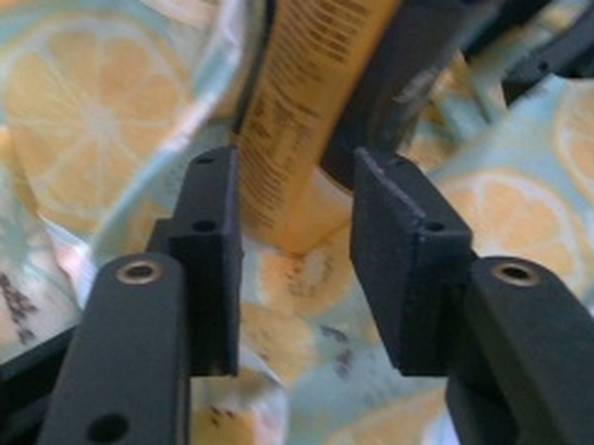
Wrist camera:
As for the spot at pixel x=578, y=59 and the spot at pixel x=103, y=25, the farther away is the spot at pixel x=578, y=59.
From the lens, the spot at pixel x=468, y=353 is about 7.8 cm away.
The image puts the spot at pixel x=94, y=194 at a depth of 10.7 cm.
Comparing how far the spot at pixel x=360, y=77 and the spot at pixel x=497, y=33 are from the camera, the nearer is the spot at pixel x=360, y=77.
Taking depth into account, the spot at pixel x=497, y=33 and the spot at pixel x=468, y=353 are 14.6 cm apart.
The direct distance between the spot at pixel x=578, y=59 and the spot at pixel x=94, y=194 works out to 14.4 cm.
